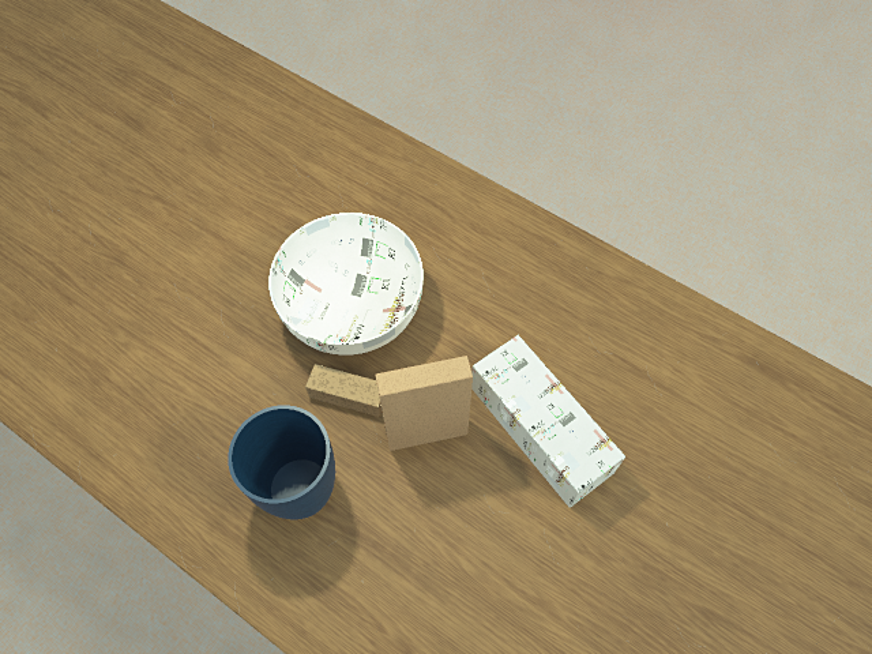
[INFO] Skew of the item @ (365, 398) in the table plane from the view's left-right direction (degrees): 16
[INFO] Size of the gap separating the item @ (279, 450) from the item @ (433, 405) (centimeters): 6
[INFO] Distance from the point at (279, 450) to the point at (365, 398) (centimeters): 11
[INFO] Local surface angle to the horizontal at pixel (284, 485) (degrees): 0
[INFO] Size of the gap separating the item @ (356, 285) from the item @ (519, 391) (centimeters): 9
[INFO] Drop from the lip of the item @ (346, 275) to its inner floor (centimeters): 9
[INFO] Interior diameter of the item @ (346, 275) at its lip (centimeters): 17
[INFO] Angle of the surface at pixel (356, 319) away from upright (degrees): 90
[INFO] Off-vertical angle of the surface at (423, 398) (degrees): 0
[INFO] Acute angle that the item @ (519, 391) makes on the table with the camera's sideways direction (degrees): 54
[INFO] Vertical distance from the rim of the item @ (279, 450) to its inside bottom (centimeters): 12
